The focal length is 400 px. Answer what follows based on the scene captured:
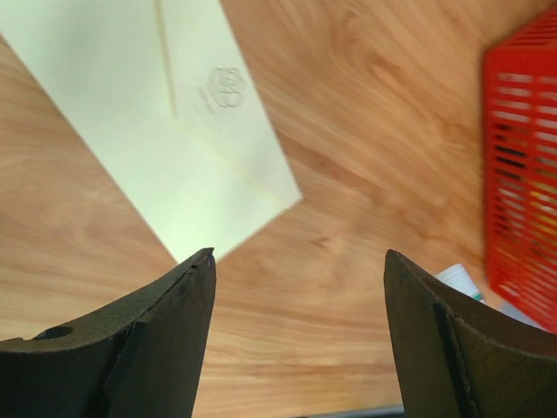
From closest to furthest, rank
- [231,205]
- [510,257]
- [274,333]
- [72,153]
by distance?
[72,153] → [231,205] → [274,333] → [510,257]

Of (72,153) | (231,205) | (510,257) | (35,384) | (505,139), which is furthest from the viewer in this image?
(510,257)

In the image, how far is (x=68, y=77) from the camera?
0.702 feet

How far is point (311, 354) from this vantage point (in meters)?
0.42

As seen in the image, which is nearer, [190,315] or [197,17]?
[190,315]

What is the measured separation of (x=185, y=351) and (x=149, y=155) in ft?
0.55

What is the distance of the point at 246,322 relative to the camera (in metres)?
0.35

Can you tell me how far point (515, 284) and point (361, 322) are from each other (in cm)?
25.2

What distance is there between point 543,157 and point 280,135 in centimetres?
28.3

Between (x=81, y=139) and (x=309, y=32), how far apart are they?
16.7 cm

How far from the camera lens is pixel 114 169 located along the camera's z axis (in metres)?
0.24

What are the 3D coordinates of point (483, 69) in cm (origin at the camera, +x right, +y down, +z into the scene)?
(21.9, -14.9, 40.7)

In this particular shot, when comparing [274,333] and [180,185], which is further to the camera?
[274,333]

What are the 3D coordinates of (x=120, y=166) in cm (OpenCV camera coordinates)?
(-9.5, -2.6, 24.4)

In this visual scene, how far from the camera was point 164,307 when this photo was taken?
0.09 m

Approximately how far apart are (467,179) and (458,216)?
5.0cm

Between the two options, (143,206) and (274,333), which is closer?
(143,206)

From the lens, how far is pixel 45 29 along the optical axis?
0.20 m

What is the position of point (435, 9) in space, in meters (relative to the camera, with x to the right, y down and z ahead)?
(0.139, -0.176, 0.339)

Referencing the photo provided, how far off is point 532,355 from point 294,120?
0.26 m

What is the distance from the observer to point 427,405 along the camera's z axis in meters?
0.10

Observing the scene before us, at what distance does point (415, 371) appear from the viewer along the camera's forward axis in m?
0.11

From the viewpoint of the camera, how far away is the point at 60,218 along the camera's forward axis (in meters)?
0.24
